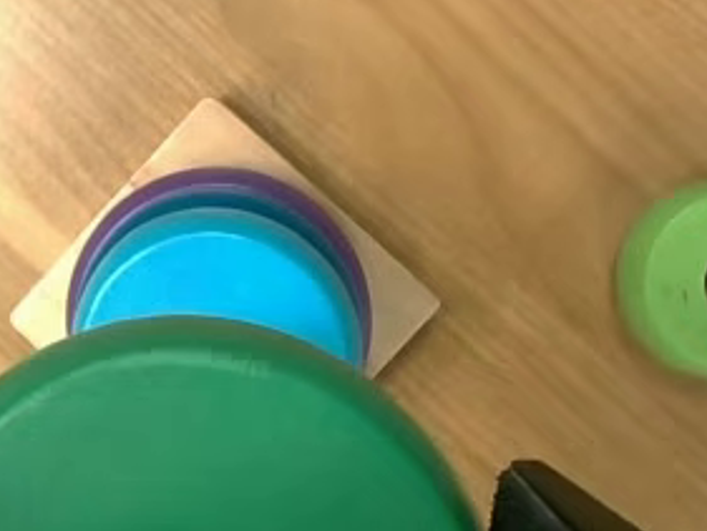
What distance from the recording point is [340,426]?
8.6 centimetres

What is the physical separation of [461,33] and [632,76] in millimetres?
49

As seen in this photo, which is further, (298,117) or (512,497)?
(298,117)

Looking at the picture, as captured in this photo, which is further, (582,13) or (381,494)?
(582,13)

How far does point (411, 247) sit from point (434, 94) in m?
0.044

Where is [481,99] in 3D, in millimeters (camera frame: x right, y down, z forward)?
(35, -47, 282)

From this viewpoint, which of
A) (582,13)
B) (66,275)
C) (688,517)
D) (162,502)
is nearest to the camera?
(162,502)

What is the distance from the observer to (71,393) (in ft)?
0.271

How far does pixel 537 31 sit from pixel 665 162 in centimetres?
5.1

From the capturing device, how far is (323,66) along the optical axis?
0.908ft

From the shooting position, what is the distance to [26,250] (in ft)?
0.903

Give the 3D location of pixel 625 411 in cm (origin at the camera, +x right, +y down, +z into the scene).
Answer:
(7.5, 4.0, 29.9)

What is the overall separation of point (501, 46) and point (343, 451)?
0.700ft

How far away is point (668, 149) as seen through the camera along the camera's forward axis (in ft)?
0.950

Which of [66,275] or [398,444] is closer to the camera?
[398,444]

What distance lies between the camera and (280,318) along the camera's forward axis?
206 mm

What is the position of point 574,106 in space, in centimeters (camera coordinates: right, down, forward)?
(6.1, -4.5, 28.5)

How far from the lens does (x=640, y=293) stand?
277mm

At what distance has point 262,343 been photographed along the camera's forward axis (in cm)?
8.8

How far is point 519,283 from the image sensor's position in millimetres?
291

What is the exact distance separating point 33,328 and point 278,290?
91 mm

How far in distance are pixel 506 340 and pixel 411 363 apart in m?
0.028

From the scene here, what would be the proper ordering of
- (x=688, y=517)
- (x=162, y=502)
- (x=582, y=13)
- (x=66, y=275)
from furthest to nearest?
(x=688, y=517), (x=582, y=13), (x=66, y=275), (x=162, y=502)
